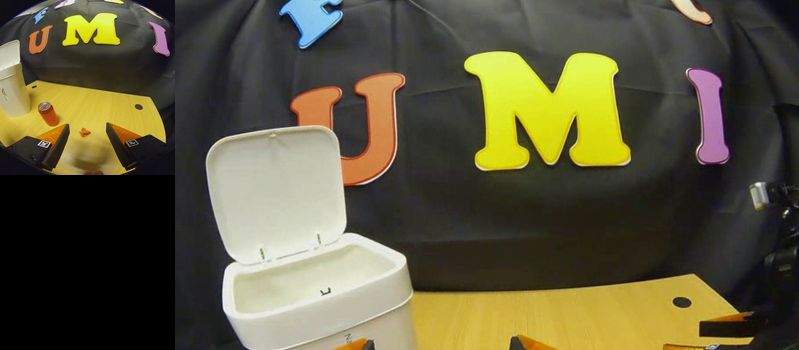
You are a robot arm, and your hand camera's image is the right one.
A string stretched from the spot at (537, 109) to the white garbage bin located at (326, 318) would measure 566 mm.
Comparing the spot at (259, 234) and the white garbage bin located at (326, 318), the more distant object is the spot at (259, 234).
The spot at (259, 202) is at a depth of 281 mm.
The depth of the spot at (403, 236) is 633 mm.
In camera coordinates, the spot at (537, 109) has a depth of 596 mm.
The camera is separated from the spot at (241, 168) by 258 mm.
